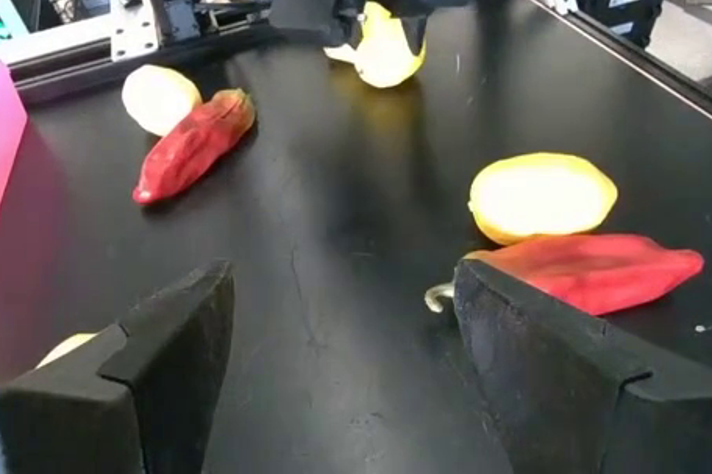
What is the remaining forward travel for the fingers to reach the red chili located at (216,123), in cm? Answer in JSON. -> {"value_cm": 29.9}
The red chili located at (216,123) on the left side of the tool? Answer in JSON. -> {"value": true}
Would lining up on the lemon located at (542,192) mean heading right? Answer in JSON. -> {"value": true}
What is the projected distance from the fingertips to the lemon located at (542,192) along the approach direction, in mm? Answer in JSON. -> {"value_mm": 171}
